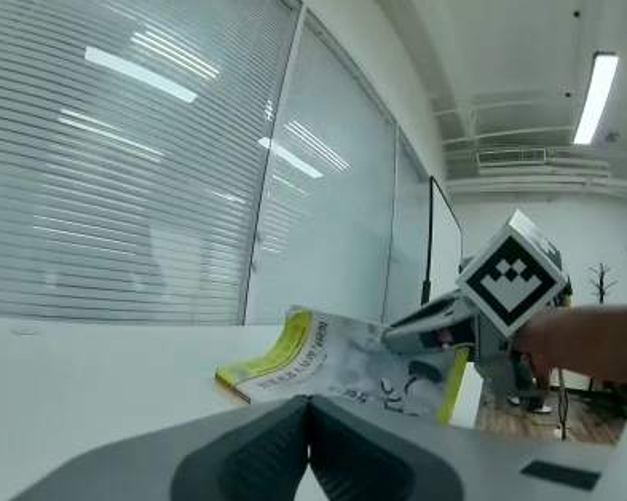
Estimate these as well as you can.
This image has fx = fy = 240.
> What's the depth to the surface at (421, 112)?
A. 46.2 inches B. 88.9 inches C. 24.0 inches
B
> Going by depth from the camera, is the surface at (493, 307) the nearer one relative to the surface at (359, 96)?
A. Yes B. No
A
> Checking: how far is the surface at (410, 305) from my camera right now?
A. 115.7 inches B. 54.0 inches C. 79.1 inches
C
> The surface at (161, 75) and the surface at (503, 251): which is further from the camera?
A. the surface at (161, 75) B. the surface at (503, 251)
A
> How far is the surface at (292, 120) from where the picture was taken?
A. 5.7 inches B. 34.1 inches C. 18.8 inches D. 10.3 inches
B
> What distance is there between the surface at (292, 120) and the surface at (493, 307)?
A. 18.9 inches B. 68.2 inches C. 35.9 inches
C
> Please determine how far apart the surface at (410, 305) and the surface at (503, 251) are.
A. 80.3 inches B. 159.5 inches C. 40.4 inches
A
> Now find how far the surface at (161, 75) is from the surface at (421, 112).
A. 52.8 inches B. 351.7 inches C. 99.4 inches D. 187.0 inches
C
